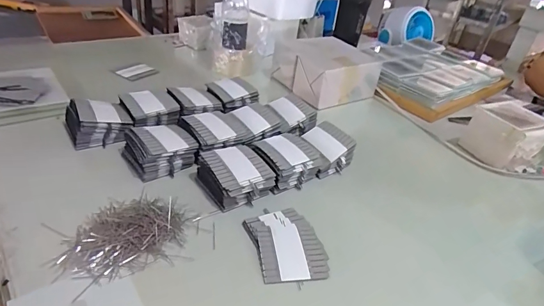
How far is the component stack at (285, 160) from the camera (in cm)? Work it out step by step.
Endpoints: (274, 135), (301, 188)
True size ≈ 9.8 cm
Size in pixels = sqrt((301 - 274)^2 + (188 - 135)^2) = 59 px
Focal length ≈ 370 px
Depth = focal length * true size / size in pixels = 370 * 9.8 / 59 = 61.5 cm
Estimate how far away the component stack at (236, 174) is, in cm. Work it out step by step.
Endpoints: (196, 177), (275, 177)
True size ≈ 11.8 cm
Size in pixels = 275 - 196 = 79 px
Depth = focal length * true size / size in pixels = 370 * 11.8 / 79 = 55.3 cm
